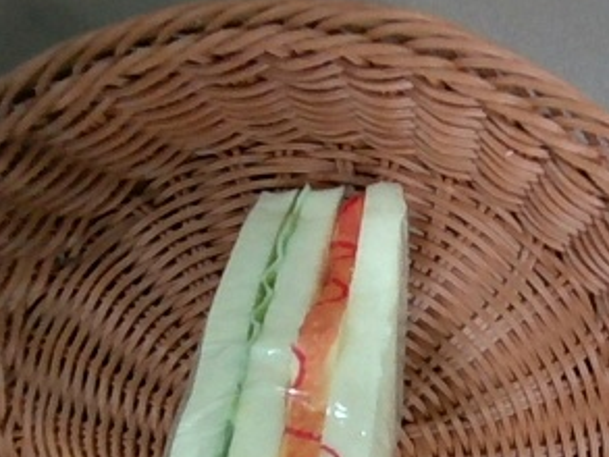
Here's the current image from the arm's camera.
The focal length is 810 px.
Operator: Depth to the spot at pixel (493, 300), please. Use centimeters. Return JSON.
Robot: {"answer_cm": 25.3}
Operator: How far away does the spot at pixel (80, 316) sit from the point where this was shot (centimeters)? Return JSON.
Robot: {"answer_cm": 28.5}
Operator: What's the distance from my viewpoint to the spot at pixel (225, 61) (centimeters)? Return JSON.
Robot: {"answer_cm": 22.9}
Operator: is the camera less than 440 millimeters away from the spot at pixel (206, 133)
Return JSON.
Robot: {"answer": true}
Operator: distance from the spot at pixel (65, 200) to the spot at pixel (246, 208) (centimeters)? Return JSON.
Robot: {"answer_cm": 5.6}
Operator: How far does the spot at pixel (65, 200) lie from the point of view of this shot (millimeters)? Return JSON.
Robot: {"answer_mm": 271}
